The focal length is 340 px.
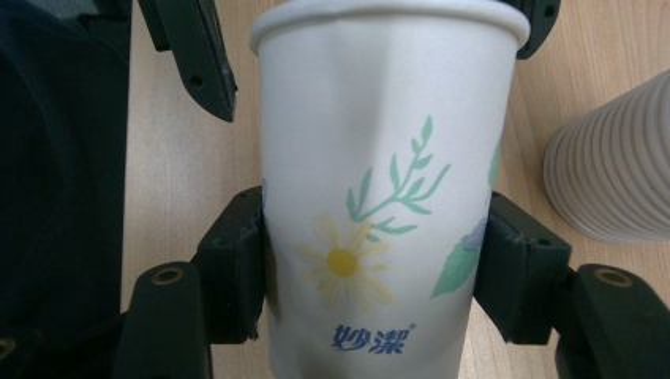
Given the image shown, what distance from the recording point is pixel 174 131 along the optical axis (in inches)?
7.55

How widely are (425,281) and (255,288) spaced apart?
1.50 inches

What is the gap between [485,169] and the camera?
0.071m

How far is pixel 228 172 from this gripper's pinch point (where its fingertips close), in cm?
10.2

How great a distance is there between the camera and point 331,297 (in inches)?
2.81

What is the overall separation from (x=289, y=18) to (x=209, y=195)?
0.140 meters

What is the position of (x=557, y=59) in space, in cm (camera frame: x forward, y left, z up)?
(20.5, -13.5, 7.9)

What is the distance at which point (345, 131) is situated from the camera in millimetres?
63

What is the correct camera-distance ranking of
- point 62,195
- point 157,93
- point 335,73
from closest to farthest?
point 335,73
point 157,93
point 62,195

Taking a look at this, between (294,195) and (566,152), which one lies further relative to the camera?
(566,152)

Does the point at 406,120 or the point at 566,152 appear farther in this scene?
the point at 566,152

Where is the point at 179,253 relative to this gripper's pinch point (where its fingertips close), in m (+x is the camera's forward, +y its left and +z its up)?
(0.066, 0.090, -0.025)

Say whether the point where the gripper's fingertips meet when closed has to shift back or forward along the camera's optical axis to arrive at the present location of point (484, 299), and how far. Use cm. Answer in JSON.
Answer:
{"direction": "back", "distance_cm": 2.9}

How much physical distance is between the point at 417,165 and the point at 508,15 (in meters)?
0.031

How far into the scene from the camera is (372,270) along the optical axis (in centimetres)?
6.8

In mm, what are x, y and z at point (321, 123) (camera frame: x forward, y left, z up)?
(65, 2, 12)

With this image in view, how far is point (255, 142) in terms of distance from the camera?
7.53 inches

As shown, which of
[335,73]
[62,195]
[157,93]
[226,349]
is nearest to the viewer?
[335,73]

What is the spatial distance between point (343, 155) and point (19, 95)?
27.0 cm

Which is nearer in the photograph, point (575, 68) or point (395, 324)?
point (395, 324)

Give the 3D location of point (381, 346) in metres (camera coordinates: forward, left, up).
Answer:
(0.072, -0.010, -0.033)

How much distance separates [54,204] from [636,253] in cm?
34.4

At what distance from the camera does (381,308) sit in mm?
70

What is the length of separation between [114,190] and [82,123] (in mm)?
52

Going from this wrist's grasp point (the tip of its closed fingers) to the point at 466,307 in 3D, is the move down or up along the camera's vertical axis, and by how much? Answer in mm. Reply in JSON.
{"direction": "down", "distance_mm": 20}

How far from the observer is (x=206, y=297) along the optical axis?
70 mm

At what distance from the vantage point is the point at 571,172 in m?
0.170
